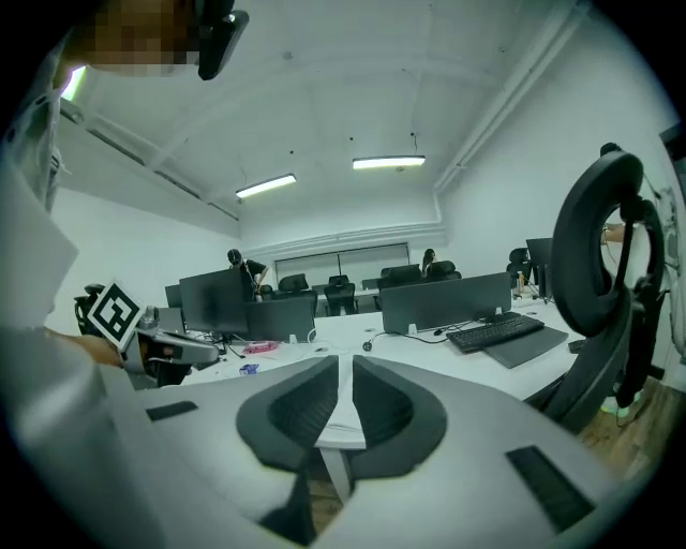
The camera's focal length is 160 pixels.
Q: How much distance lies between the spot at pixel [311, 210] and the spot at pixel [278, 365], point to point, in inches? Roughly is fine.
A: 143 inches.
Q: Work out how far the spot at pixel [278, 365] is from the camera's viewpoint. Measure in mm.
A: 606 millimeters.
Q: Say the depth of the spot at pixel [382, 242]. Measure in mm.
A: 3898 millimeters.
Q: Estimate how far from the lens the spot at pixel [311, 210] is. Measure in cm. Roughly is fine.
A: 364 centimeters.
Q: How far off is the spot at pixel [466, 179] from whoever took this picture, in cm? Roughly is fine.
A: 239 centimeters.
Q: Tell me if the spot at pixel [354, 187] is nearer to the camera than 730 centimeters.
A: Yep.
